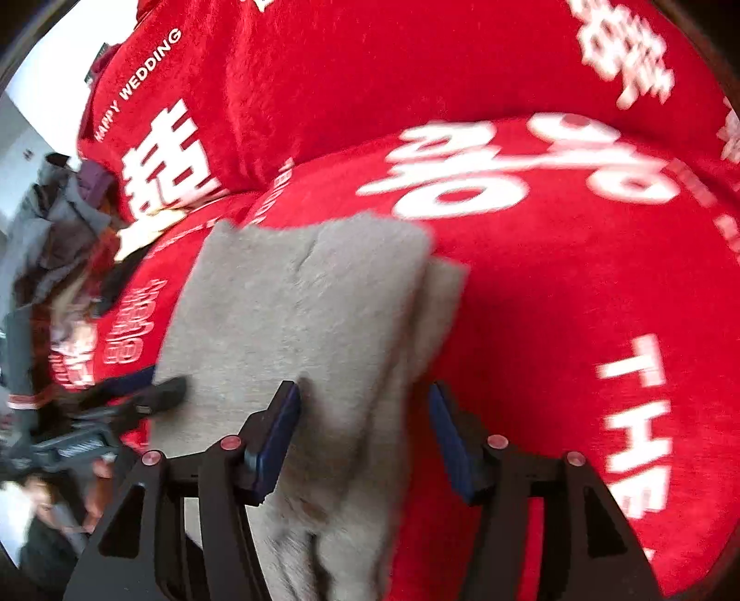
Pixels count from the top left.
The distance between the lens and the surface at <595, 250> is 138 mm.
As the crow flies, the surface at <594, 343> to the surface at <452, 192> is 170 mm.
In this photo, of the surface at <179, 280> and the surface at <594, 343>, the one closer to the camera is the surface at <594, 343>.
In the comparison between the surface at <347, 458> and the surface at <452, 192>, the closer to the camera is the surface at <347, 458>.
Seen from the camera, the surface at <254, 93> lies at a depth of 311 mm.
